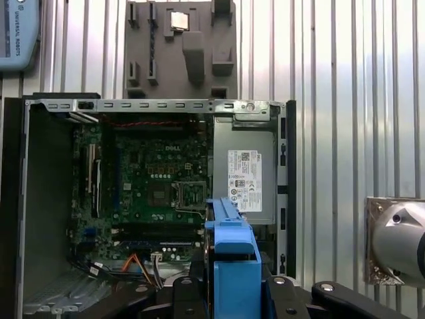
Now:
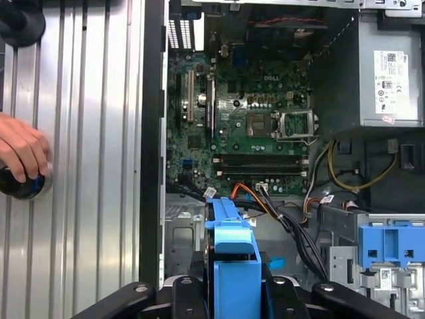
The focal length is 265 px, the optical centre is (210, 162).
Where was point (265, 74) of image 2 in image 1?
[167, 144]
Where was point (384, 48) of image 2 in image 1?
[238, 148]
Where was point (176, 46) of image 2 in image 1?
[78, 122]
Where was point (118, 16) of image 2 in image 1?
[32, 87]
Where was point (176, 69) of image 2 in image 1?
[81, 141]
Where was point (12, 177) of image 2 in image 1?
out of view
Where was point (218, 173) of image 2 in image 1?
[115, 243]
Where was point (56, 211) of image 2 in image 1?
out of view
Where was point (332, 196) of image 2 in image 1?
hidden
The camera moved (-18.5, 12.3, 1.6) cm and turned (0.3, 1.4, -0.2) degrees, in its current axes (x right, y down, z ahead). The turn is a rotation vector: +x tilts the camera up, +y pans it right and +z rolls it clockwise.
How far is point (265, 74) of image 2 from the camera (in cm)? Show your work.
Match in image 1: (167, 144)
Lens distortion: small
Without the rotation = (167, 144) rotated by (-0.3, -1.4, 0.2) degrees = (160, 145)
Disparity in x = 160 - 265 = -105 px
Pixels from centre = 160 - 210 = -50 px
Depth = (focal length * move right - pixels from centre * move ahead) / disparity = (265 * (-18.5) - (-50) * 1.6) / (-105) = (-4902.5 - (-80)) / (-105) = -4822.5 / (-105) = 45.9 cm
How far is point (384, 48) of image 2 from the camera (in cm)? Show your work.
Match in image 1: (238, 148)
Lens distortion: small
Without the rotation = (238, 148) rotated by (-0.3, -1.4, 0.2) degrees = (232, 150)
Disparity in x = 232 - 384 = -152 px
Pixels from centre = 232 - 210 = 22 px
Depth = (focal length * move right - pixels from centre * move ahead) / disparity = (265 * (-18.5) - 22 * 1.6) / (-152) = (-4902.5 - 35.2) / (-152) = -4937.7 / (-152) = 32.5 cm
